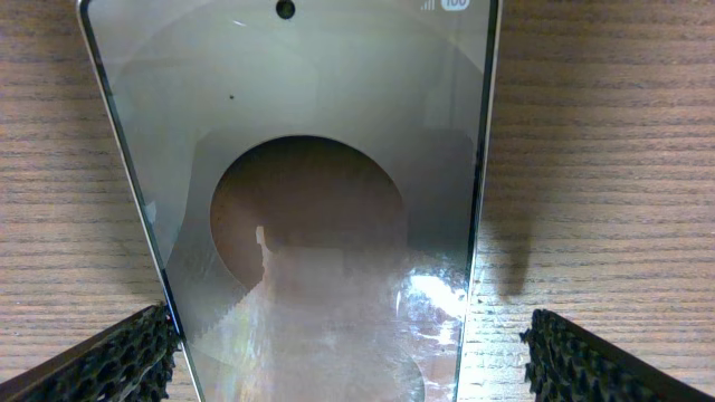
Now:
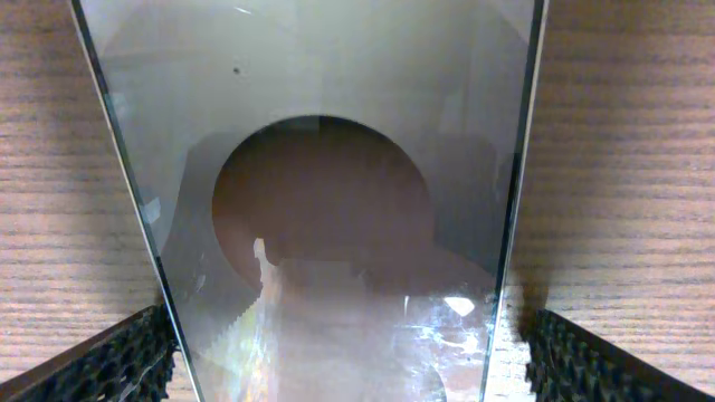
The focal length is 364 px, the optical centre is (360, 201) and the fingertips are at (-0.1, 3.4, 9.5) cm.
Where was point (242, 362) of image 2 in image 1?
[239, 356]
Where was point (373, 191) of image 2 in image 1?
[355, 200]
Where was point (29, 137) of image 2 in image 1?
[42, 154]
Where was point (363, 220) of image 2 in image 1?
[346, 226]
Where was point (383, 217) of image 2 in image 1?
[364, 222]
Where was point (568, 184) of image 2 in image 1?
[528, 192]
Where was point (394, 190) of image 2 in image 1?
[374, 198]
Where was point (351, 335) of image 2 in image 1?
[337, 329]
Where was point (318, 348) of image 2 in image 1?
[308, 342]
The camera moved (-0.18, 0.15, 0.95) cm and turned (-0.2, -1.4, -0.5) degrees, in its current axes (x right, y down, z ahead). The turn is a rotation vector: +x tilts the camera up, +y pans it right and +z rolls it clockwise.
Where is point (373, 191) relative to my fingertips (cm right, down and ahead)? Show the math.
Same point in image 1: (355, 200)
Lens distortion: small
Without the rotation = (355, 200) rotated by (0.2, 1.4, 0.5) degrees = (364, 199)
Parallax in x = 364 - 373 = -9 px, too small to triangulate
Depth ~ 8.1 cm
Right of the camera = (x - centre x) * depth / focal length = (373 - 360) * 8.1 / 364 = 0.3 cm
Down from the camera = (y - centre y) * depth / focal length = (191 - 201) * 8.1 / 364 = -0.2 cm
From the fingertips = (right, down, depth) - fingertips = (0.3, -0.2, 8.1) - (-0.1, 3.4, 9.5) = (0.4, -3.6, -1.4) cm
If I closed now, would that point be between the fingertips? no
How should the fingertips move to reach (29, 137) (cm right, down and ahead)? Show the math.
Same point in image 1: (42, 154)
Lens distortion: small
Without the rotation = (42, 154) rotated by (0.2, 1.4, 0.5) degrees = (58, 151)
Parallax in x = 58 - 29 = 29 px
Pixels from centre = 58 - 360 = -302 px
Depth = (focal length * move right - pixels from centre * move ahead) / parallax = (364 * (-0.18) - (-302) * 0.95) / 29 = (-65.52 - (-286.9)) / 29 = 221.38 / 29 = 7.6 cm
Right of the camera = (x - centre x) * depth / focal length = (29 - 360) * 7.6 / 364 = -6.9 cm
Down from the camera = (y - centre y) * depth / focal length = (137 - 201) * 7.6 / 364 = -1.3 cm
From the fingertips = (right, down, depth) - fingertips = (-6.9, -1.3, 7.6) - (-0.1, 3.4, 9.5) = (-6.8, -4.7, -1.9) cm
If I closed now, would that point be between the fingertips? no
